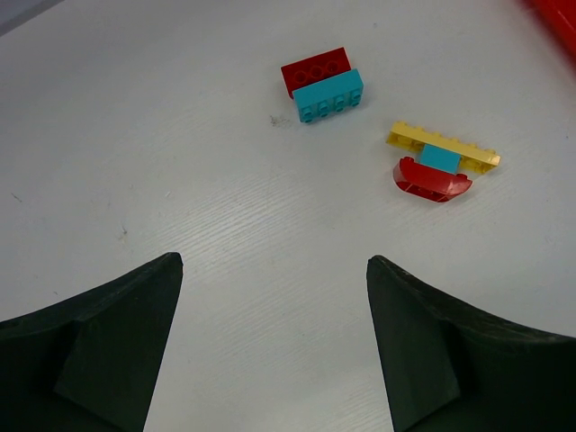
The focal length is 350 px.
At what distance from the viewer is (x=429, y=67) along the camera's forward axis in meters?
0.345

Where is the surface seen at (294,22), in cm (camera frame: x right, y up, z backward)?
(1.1, 20.9, -36.7)

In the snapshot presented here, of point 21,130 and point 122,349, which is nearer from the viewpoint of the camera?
point 122,349

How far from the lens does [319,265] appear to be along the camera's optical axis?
0.333 metres

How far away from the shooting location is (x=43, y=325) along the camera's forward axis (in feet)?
0.242

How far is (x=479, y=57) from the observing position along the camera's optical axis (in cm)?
34.1

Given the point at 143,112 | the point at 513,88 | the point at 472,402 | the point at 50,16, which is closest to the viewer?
the point at 472,402

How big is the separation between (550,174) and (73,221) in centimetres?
47.2

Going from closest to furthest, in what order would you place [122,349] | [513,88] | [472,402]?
[472,402]
[122,349]
[513,88]

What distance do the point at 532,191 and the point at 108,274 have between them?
417 millimetres

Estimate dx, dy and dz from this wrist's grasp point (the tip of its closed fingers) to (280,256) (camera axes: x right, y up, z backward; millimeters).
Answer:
(2, -16, -189)

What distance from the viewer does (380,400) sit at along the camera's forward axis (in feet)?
1.026

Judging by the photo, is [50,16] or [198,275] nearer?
[198,275]

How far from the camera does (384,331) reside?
0.397 feet

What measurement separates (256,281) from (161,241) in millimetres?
104

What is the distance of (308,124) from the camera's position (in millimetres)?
351

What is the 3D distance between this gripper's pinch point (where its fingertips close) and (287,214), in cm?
19.5

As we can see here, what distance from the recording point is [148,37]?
38.5 cm

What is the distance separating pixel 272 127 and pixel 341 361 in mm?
235

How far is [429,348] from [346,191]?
263 mm

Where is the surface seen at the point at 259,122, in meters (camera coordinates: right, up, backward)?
(-0.025, 0.100, -0.357)

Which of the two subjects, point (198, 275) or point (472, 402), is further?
point (198, 275)

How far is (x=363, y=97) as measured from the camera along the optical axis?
13.73 inches

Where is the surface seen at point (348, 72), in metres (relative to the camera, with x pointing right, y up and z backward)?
(0.059, 0.137, -0.322)

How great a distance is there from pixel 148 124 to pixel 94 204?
4.02 inches

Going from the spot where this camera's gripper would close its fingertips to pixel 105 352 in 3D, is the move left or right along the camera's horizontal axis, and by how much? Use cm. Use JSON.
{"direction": "left", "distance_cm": 4.0}

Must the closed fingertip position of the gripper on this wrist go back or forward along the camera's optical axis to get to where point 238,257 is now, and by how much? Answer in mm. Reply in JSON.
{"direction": "forward", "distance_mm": 193}
